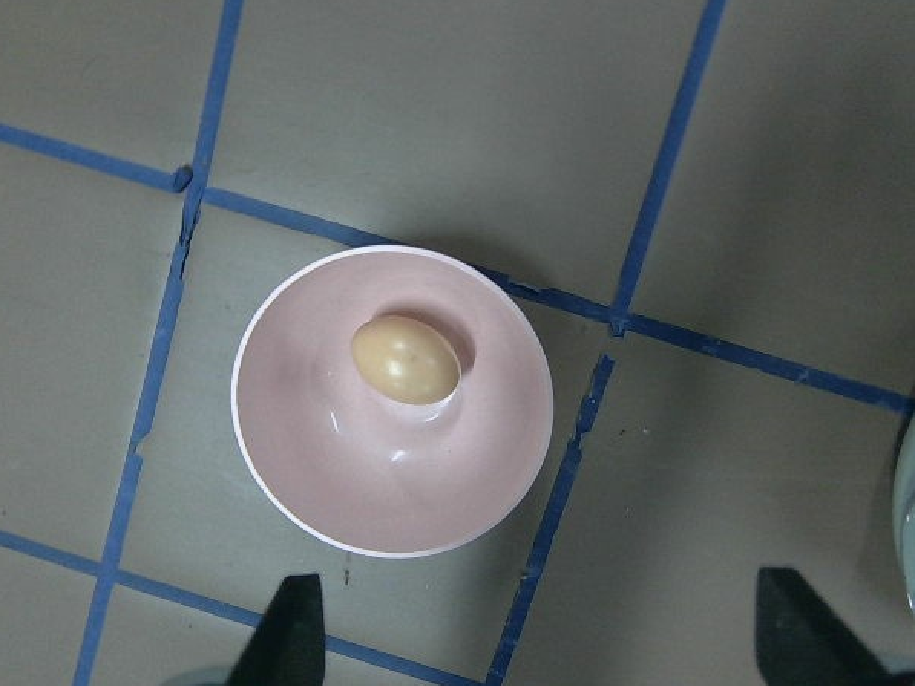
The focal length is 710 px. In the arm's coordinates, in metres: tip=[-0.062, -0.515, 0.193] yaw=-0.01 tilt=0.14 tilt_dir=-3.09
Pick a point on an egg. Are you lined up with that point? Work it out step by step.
Egg: pixel (402, 356)
Where the gripper would land: (559, 405)
Gap right in the picture ≈ -0.074 m
Gap up in the picture ≈ 0.028 m
Picture right, in the arm's axes = (cos(yaw), sin(yaw)) = (cos(-0.01), sin(-0.01)) = (1.000, -0.010)
Picture up, in the arm's axes = (-sin(yaw), cos(yaw)) = (0.010, 1.000)
Move = gap right × picture right + gap up × picture up = -0.074 × (1.000, -0.010) + 0.028 × (0.010, 1.000) = (-0.074, 0.029) m
New position = tip + move = (-0.062, -0.515) + (-0.074, 0.029) = (-0.136, -0.486) m
Distance to move = √((-0.074)² + 0.029²) = 0.079 m
Lined up (within 0.02 m)? 0.079 ≥ 0.02, so no
